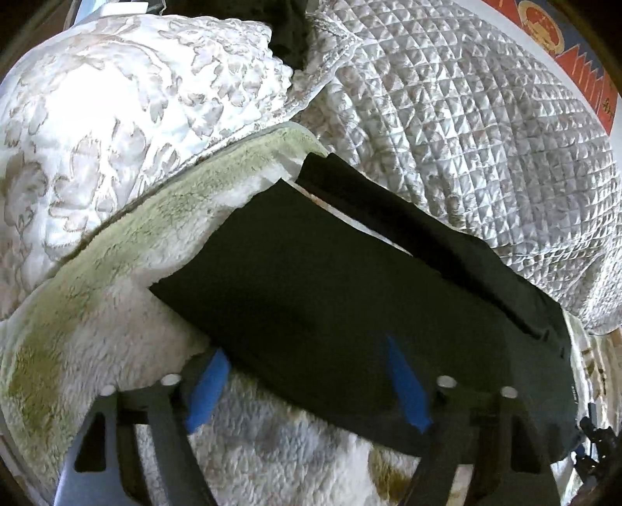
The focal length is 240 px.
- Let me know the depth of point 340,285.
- around 15.5 centimeters
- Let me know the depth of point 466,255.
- around 21.6 centimeters
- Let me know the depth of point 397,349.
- around 9.9 centimeters
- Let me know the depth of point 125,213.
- around 12.4 centimeters
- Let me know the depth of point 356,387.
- around 11.2 centimeters
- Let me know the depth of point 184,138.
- around 16.0 centimeters
